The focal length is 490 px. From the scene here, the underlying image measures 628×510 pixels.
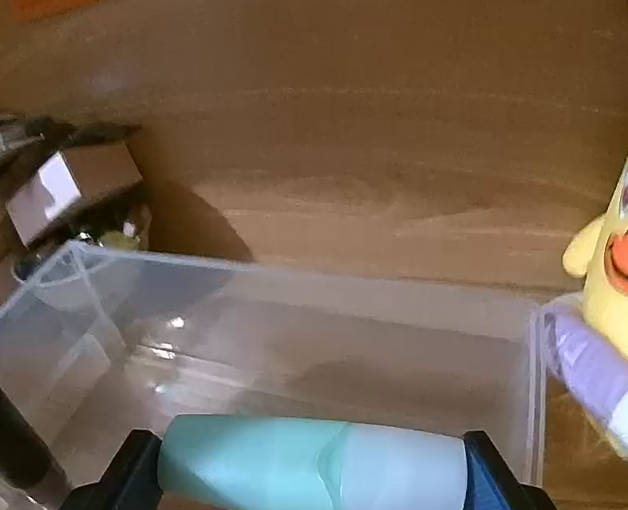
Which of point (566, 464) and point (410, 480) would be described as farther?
point (566, 464)

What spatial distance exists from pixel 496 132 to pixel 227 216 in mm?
193

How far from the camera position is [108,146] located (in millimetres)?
323

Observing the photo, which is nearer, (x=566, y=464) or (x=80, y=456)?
(x=566, y=464)

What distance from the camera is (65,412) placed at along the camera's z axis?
254mm

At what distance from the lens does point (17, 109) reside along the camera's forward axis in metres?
0.345

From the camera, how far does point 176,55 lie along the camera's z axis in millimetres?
293

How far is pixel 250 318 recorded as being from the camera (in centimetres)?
24.8

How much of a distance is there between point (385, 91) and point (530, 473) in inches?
8.56

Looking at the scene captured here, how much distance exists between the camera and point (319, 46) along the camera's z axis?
0.268 meters

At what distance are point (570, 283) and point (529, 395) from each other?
0.566 ft

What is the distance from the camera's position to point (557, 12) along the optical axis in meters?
0.217

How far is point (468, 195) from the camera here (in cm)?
29.3

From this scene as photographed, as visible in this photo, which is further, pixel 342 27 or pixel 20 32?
pixel 20 32

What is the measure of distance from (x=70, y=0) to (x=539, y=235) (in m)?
0.354

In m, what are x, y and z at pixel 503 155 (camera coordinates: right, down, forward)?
(0.111, -0.061, 0.272)

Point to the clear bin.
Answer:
(235, 298)

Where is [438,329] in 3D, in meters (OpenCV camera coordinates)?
(0.056, 0.032, 0.213)

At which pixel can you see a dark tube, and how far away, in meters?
(3, 433), 0.147 meters
